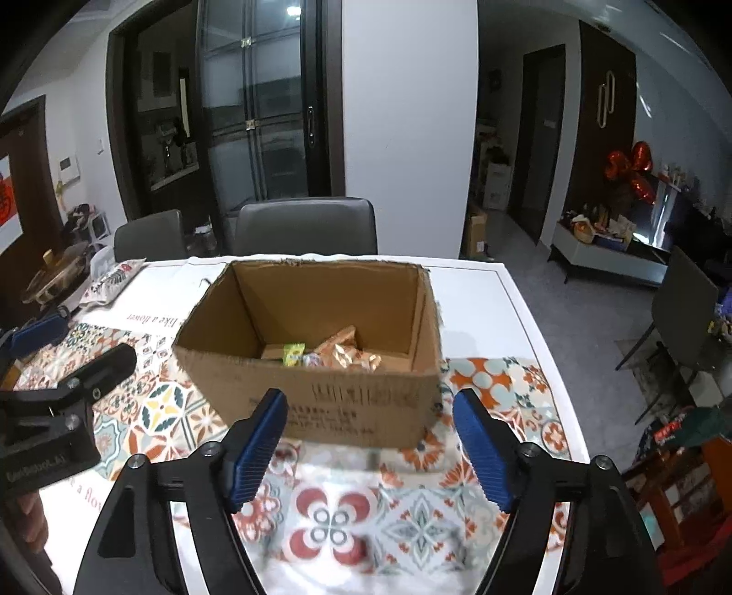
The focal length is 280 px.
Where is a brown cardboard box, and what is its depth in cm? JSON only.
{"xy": [260, 304], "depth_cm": 34.7}
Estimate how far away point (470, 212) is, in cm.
135.5
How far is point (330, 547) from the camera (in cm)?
20.3
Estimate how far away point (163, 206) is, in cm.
161.0
